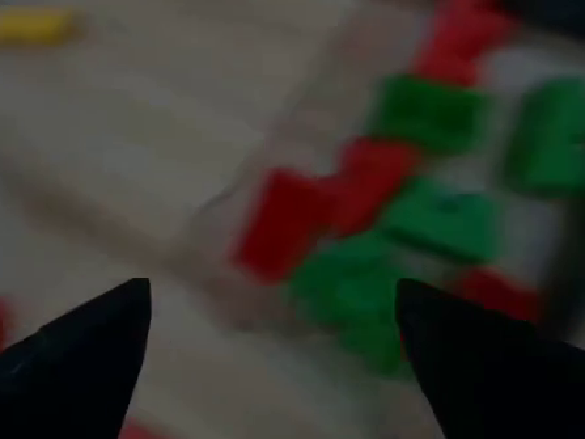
Rotating the image by a full turn, which half holds the green block @ (429, 114), left or right?
=> right
If the camera were level and pointing due south, would the green brick @ (444, 220) be toward the east or west?
=> west
Hooking the green block @ (429, 114) and towing it leftward across the picture would take it which way, away from the centre or toward the centre?
=> toward the centre
